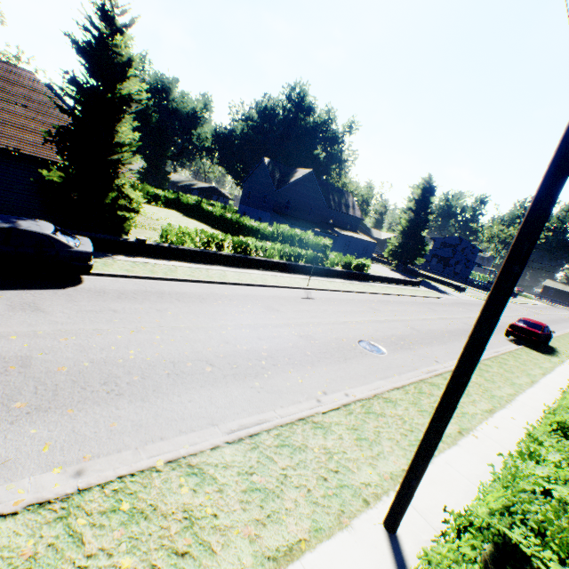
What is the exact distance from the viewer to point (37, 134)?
14578 millimetres

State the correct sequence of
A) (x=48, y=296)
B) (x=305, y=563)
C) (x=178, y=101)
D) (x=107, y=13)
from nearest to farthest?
1. (x=305, y=563)
2. (x=48, y=296)
3. (x=107, y=13)
4. (x=178, y=101)

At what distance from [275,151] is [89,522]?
59349 mm

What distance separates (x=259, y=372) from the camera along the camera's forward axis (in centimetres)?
748

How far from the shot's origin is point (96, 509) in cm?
346

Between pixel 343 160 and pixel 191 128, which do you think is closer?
pixel 343 160

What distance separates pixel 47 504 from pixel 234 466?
2.33 metres

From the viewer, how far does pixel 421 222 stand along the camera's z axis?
4659cm

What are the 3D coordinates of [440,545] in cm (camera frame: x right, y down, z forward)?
(151, 252, 275)

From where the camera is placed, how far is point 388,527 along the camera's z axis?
13.7 ft

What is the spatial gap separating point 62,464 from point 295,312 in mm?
9687

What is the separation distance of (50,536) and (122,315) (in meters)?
6.02

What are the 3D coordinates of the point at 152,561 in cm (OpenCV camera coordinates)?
(-146, 305, 314)

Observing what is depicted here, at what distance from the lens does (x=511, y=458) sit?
14.2 feet

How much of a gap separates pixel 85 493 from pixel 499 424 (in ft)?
31.9

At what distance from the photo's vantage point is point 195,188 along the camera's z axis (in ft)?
224

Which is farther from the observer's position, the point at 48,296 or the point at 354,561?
the point at 48,296

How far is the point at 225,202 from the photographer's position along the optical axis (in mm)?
74250

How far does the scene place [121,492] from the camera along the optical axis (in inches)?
146

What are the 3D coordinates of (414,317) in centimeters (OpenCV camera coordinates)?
(833, 213, 1819)

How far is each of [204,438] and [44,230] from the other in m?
8.55

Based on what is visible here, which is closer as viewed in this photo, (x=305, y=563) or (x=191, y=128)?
(x=305, y=563)

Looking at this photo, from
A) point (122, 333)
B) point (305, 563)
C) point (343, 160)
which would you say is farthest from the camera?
point (343, 160)
